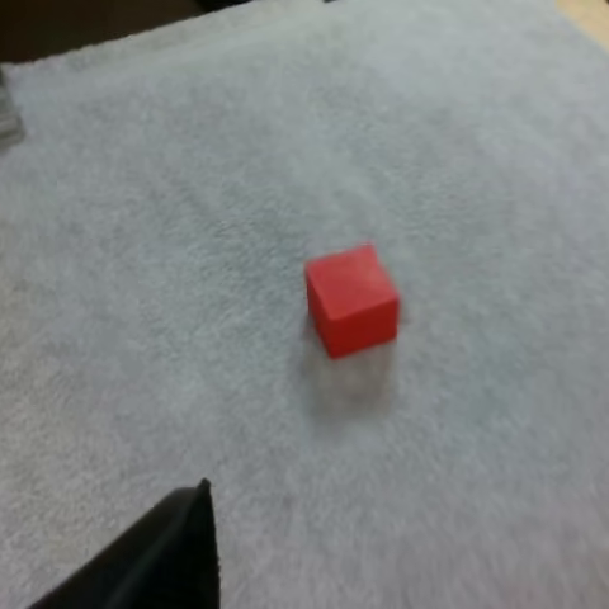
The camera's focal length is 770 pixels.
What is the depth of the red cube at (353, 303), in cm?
41.6
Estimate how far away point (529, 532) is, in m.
0.370
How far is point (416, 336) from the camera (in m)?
0.430
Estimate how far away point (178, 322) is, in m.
0.425
